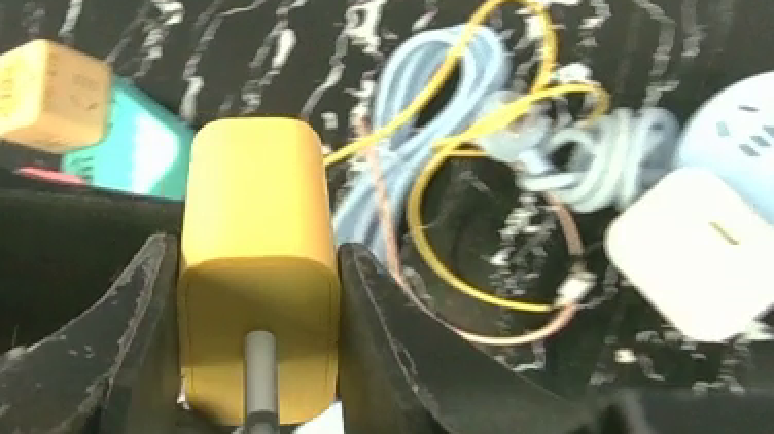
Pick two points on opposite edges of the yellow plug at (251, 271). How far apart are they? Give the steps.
Physical span ~ 2.5 cm
Endpoints: (182, 271), (336, 271)
Apparent span = 336 - 182 = 154 px
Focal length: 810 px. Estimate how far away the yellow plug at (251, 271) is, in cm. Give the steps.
Depth = focal length * physical span / apparent span = 810 * 2.5 / 154 = 13.1 cm
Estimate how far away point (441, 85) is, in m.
0.455
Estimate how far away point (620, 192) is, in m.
0.365
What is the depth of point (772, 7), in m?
0.392
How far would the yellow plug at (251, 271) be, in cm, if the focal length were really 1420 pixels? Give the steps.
Depth = focal length * physical span / apparent span = 1420 * 2.5 / 154 = 23.1 cm
